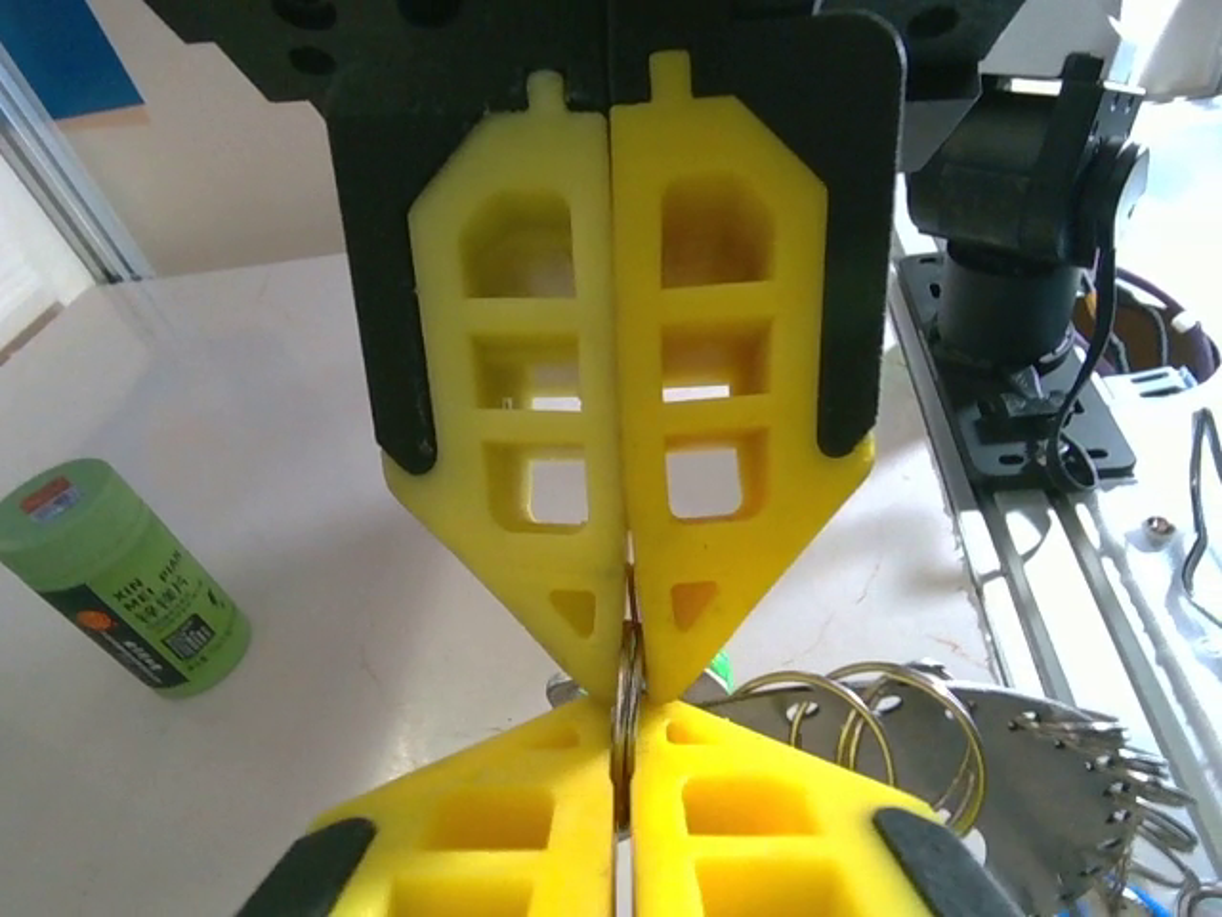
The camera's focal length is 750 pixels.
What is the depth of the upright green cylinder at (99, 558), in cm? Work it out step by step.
True span ≈ 11.4 cm
Endpoints: (24, 484), (220, 679)
Span in the image = √((220 − 24)² + (679 − 484)²) = 276 px
Distance = focal length × true span ÷ span in the image = 750 × 11.4 ÷ 276 = 31.0 cm
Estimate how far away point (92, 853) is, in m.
0.293
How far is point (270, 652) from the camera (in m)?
0.350
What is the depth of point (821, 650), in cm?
29.8
